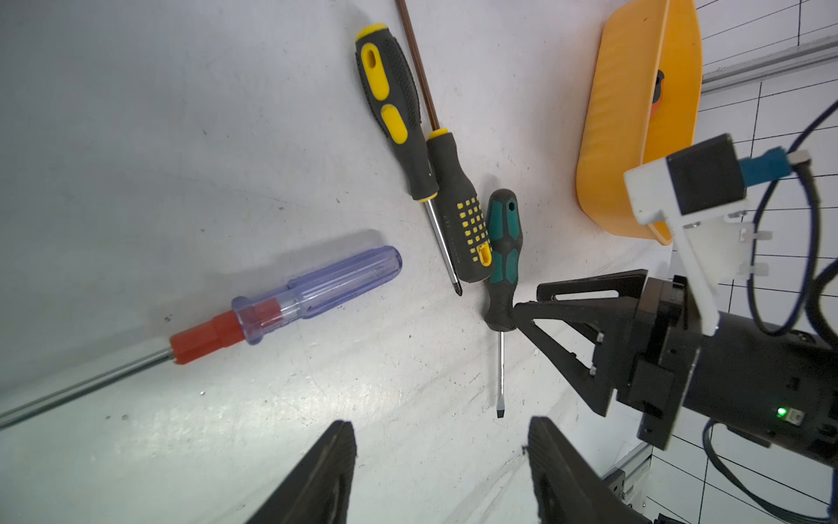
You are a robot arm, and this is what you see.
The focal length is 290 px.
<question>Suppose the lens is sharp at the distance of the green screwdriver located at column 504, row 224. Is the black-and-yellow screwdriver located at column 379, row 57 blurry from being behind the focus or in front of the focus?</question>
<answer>In front of the focus</answer>
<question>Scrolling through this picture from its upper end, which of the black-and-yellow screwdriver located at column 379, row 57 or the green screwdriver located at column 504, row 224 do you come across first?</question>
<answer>The black-and-yellow screwdriver</answer>
